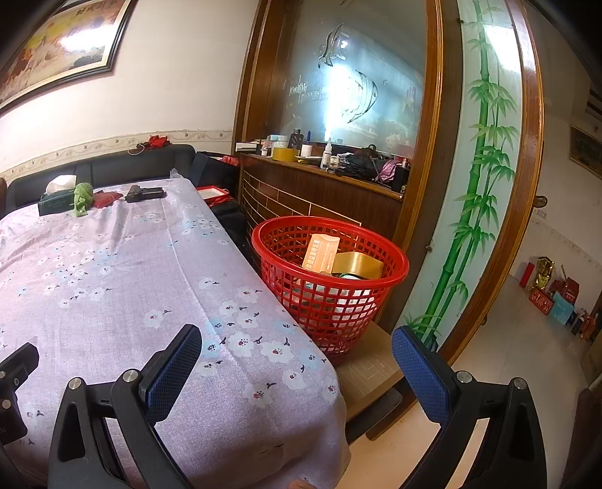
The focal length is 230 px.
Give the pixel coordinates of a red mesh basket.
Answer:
[331, 286]

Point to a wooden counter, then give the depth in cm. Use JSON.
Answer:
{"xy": [324, 177], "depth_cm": 68.5}

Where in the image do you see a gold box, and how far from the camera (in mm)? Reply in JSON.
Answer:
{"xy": [356, 266], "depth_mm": 311}

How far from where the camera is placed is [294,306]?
0.841 feet

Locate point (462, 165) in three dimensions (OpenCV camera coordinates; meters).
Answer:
(0.437, -0.250, 0.458)

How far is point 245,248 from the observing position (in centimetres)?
122.1

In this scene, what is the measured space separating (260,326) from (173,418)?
0.370 feet

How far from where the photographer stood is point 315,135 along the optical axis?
0.934m

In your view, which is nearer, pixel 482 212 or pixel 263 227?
pixel 263 227

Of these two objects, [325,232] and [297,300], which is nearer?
[297,300]

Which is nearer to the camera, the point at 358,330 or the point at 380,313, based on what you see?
the point at 358,330

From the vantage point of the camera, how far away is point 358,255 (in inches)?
12.39

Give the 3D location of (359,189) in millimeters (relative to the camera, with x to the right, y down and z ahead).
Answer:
(173, -194, 599)

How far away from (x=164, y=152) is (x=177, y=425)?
176.3cm

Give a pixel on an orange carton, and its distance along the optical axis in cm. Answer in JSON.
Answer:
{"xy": [320, 251], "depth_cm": 36.2}

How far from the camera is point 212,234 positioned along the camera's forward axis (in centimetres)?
36.0

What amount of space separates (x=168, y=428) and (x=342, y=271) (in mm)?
282

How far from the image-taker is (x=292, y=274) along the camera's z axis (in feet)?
0.727

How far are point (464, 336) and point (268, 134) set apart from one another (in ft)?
4.804

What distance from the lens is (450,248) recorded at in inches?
21.23

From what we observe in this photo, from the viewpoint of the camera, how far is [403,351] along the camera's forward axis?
9.5 centimetres
